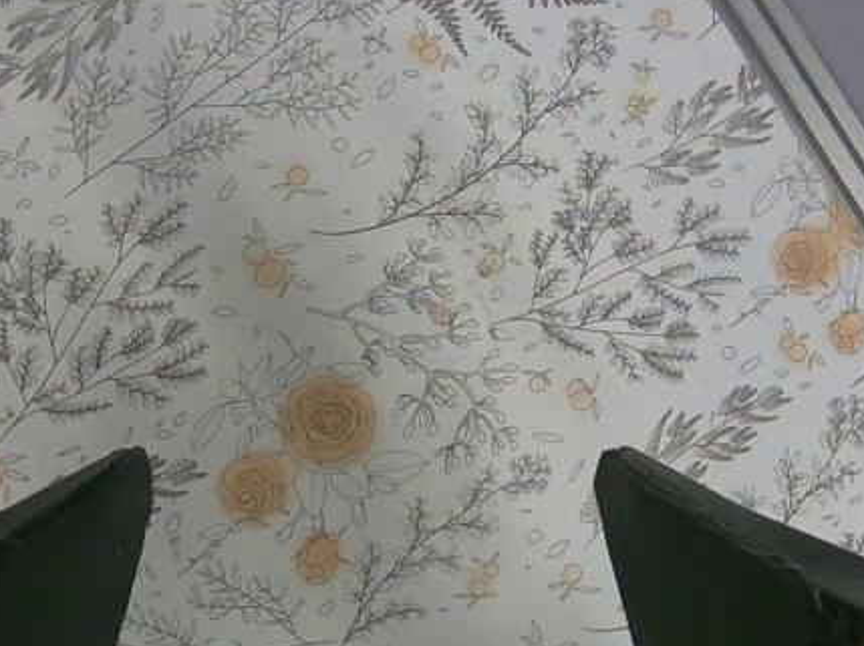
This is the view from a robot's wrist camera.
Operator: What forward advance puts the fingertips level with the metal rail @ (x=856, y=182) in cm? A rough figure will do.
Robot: Close to 23 cm.
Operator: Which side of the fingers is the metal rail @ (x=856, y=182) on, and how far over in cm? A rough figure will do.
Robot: Around 23 cm right.
